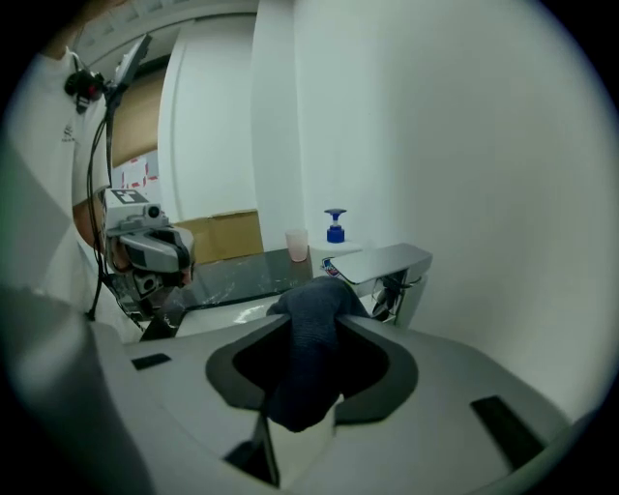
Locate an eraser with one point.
I don't see any eraser in this image.
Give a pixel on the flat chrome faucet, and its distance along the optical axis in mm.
(x=383, y=263), 121 millimeters
